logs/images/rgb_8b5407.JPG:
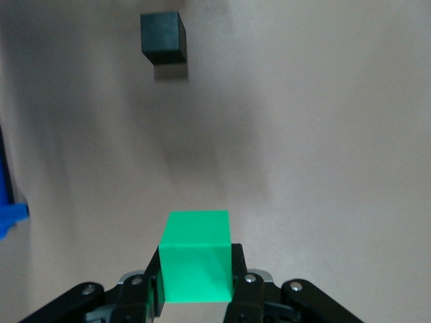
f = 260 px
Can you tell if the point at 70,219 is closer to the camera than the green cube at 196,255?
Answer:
nope
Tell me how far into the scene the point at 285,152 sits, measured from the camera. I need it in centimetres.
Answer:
25.9 centimeters
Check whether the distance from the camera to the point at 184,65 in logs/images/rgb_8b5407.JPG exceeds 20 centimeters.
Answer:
yep
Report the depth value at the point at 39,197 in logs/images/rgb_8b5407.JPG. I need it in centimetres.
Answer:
28.0 centimeters
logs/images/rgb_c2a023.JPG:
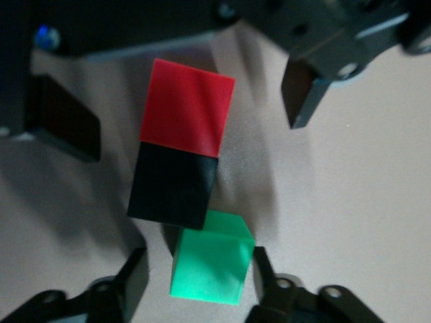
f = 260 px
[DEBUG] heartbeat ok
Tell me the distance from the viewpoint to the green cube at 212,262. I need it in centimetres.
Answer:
12.6 centimeters
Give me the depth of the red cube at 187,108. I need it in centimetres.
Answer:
11.5 centimeters
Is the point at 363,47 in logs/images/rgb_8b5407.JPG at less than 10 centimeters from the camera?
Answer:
nope
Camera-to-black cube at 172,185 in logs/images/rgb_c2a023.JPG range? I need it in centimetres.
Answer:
11.9 centimeters
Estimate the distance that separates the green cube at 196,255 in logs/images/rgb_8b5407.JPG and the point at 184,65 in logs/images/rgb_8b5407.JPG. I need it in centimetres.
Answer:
20.5 centimeters
